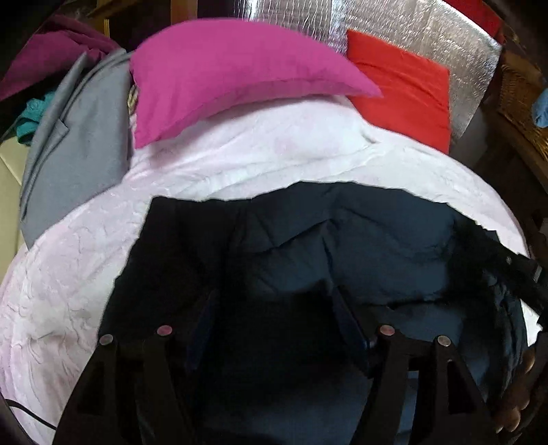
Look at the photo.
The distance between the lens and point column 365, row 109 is 44.2 centimetres.
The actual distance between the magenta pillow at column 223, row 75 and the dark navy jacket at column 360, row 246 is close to 22.3 centimetres.
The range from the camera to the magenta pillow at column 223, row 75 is 18.1 centimetres.
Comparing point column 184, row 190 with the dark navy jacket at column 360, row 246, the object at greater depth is point column 184, row 190.
